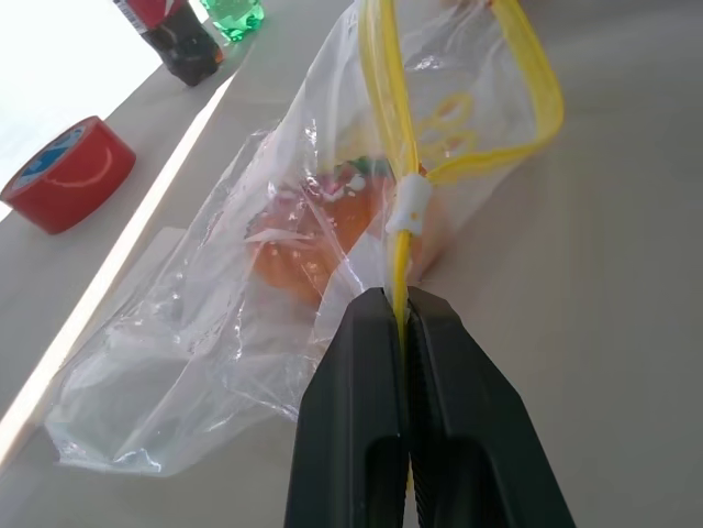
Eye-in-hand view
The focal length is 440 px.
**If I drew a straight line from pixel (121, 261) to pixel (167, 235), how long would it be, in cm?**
Roughly 4.3 centimeters.

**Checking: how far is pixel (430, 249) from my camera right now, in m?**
Roughly 0.156 meters.

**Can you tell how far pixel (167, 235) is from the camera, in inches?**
Roughly 11.3 inches.

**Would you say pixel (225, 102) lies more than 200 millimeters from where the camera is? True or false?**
True.

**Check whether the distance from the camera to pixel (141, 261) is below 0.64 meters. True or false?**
True.

